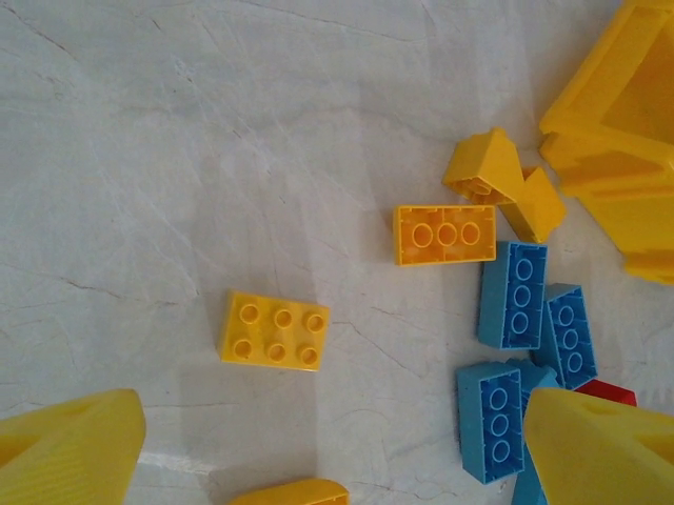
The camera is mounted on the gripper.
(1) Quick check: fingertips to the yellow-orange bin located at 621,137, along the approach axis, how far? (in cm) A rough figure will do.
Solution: 16cm.
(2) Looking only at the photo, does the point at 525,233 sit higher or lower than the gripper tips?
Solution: Higher.
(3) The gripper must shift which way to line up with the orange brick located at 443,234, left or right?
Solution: Right.
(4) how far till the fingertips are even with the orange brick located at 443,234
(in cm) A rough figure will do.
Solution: 14cm.
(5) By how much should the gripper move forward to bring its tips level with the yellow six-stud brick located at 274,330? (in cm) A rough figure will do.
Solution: 9cm.
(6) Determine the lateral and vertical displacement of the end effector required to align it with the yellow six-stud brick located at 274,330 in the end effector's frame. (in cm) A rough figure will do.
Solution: 3cm to the left / 5cm down.
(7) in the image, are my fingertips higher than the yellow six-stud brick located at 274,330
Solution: No.
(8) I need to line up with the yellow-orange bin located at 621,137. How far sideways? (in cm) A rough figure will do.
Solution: 16cm to the right.
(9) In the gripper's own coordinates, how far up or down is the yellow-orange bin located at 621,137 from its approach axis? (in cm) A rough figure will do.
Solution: 3cm up.
